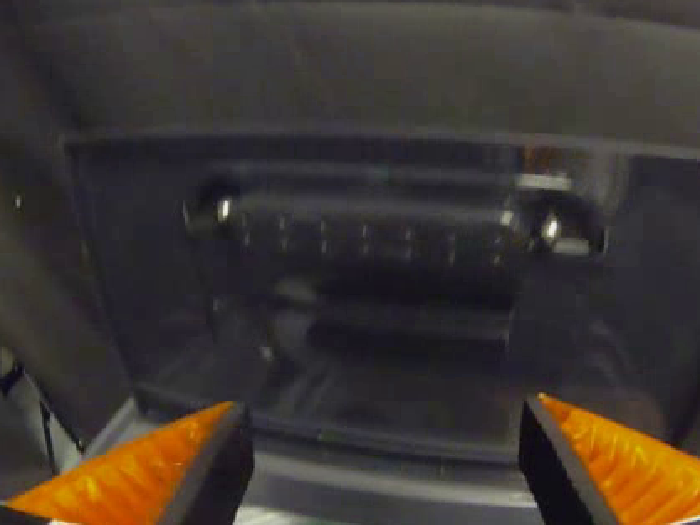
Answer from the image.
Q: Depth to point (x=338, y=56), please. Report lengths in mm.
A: 525 millimetres
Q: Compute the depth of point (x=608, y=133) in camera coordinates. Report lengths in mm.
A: 504 millimetres
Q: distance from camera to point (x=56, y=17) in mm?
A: 563 millimetres
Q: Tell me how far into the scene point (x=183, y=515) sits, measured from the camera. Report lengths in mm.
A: 99 millimetres
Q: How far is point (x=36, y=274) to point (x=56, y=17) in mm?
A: 470 millimetres
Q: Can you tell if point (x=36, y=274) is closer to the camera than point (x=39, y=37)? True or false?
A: False
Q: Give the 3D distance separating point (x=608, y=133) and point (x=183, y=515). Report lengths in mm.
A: 544 millimetres
